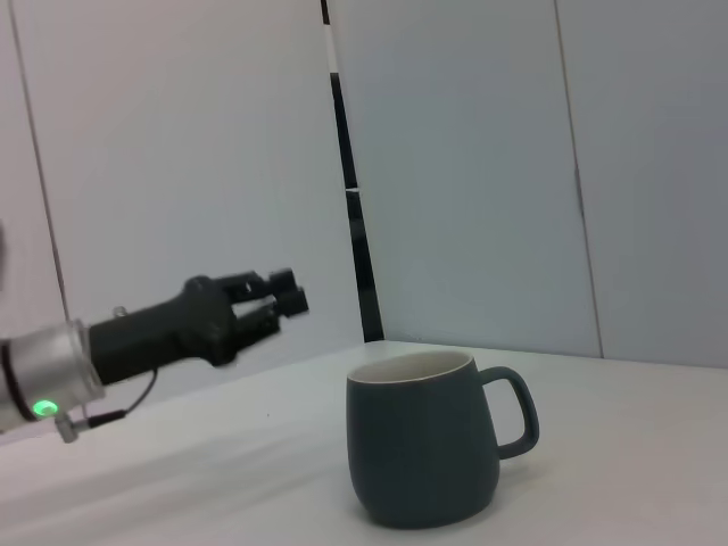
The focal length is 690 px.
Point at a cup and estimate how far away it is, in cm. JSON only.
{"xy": [425, 454], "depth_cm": 39.1}
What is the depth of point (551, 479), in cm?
43.5
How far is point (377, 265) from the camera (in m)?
1.025
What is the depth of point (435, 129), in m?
0.871
